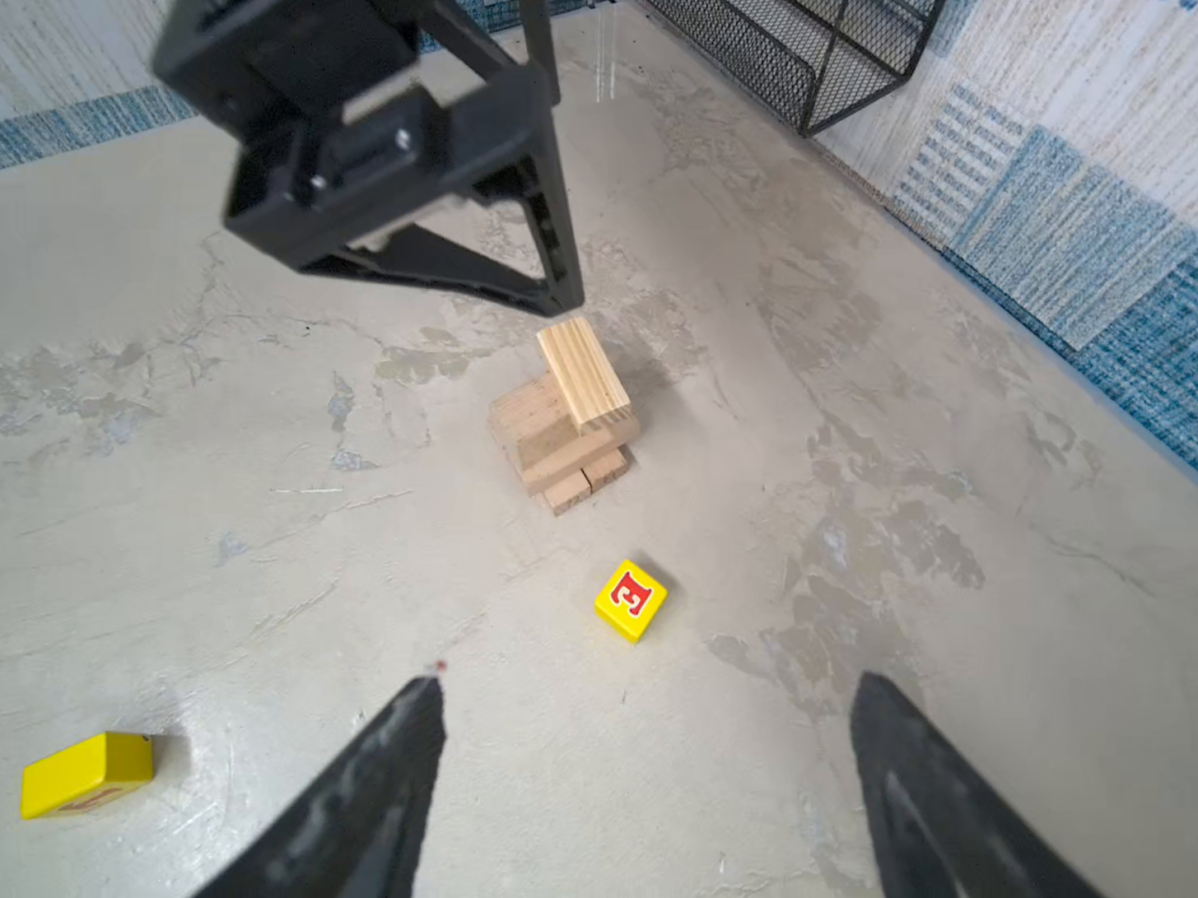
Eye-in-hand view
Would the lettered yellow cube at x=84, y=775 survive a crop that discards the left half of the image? No.
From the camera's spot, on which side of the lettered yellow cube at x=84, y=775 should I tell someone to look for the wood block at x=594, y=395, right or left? Right.
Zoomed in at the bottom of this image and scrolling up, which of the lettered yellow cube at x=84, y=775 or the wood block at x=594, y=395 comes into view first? The lettered yellow cube.
